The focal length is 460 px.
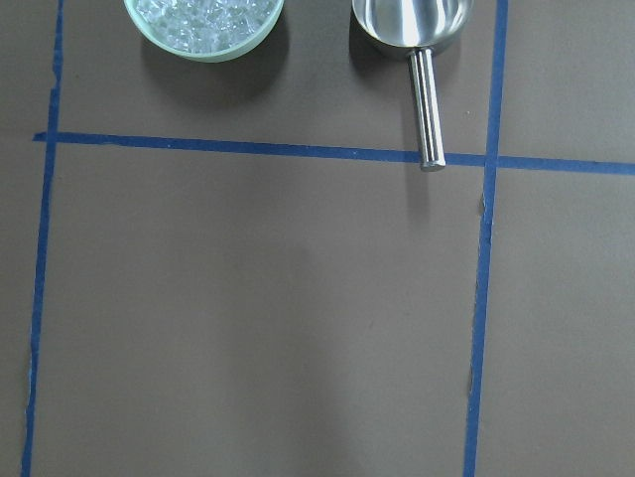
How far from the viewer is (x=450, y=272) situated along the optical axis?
0.400 metres

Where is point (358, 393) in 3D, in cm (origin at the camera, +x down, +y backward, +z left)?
(13.7, -40.4, -3.5)

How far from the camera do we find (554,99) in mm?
395

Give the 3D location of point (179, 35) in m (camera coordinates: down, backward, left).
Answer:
(-0.168, -0.382, 0.116)

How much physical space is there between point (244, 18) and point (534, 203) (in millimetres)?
289

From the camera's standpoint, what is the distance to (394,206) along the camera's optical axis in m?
0.404

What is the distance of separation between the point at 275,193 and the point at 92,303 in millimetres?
197

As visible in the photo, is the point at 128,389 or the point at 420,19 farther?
the point at 128,389

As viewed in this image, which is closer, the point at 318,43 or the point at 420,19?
the point at 420,19

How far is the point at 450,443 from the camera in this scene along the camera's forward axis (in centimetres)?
39.8

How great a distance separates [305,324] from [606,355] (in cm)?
25.9

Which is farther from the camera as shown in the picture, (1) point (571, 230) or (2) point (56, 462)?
(2) point (56, 462)

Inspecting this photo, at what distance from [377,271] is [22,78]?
376 mm

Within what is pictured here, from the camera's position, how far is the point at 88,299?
422 millimetres

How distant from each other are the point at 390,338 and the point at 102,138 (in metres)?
0.318

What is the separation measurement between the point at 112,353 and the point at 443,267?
308 millimetres

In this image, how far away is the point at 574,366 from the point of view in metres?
0.391

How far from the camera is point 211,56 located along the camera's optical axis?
0.357 m

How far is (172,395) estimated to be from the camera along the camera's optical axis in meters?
0.415

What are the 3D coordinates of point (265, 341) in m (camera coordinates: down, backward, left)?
(0.093, -0.410, 0.048)

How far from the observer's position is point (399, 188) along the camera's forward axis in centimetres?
40.4
